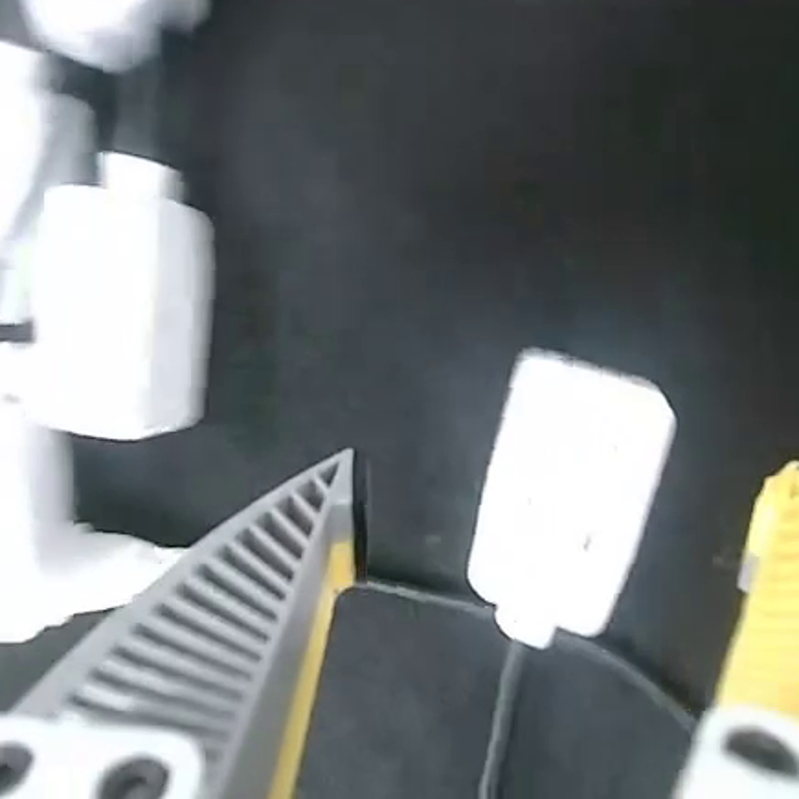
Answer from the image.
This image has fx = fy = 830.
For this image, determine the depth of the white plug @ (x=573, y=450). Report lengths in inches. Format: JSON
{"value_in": 7.0}
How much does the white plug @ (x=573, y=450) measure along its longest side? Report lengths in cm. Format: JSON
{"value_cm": 6.3}
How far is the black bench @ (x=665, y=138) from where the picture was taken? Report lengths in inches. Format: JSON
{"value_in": 6.7}
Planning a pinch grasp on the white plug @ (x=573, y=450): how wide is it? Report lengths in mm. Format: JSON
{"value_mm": 35}
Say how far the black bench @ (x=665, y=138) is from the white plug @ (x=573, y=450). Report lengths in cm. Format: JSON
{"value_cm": 6.7}
